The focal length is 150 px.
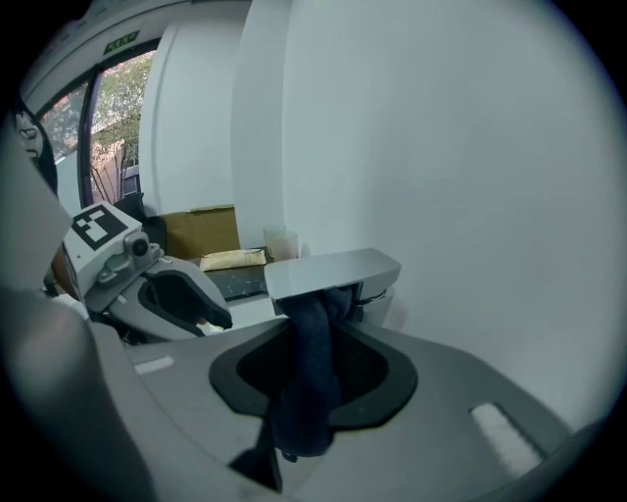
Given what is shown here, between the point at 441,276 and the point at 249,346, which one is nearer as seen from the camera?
the point at 249,346

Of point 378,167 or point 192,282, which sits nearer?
point 192,282

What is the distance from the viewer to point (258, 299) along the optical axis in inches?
12.30

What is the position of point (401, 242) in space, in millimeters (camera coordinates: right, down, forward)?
(95, -7, 150)

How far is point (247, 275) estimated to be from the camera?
38.1cm

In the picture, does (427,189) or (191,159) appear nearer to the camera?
(427,189)

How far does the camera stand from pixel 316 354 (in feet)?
0.313

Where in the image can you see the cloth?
(309, 393)

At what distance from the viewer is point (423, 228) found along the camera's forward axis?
4.85 inches

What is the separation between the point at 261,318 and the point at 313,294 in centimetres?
22.8

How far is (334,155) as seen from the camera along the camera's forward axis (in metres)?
0.237

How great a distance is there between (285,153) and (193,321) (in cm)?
53.1

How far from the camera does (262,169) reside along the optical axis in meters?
0.491

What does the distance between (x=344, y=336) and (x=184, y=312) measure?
177 millimetres

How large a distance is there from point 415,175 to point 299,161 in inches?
13.21

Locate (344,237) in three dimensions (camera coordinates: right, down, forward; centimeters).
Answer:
(5.1, -1.9, 25.3)

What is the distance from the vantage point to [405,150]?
12.4 centimetres

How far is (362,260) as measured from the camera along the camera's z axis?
11.1 cm
